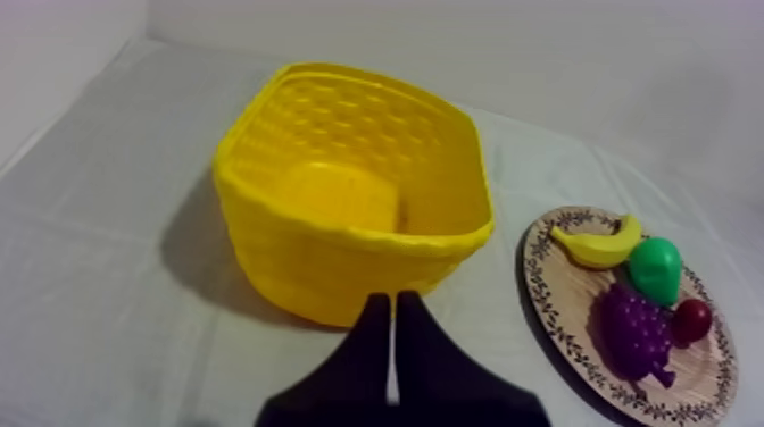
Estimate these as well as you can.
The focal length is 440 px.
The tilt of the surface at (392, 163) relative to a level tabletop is 77°.
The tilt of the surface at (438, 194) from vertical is 15°.
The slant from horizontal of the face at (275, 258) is 81°.
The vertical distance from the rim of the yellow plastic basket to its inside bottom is 111 mm.
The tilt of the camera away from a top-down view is 51°.
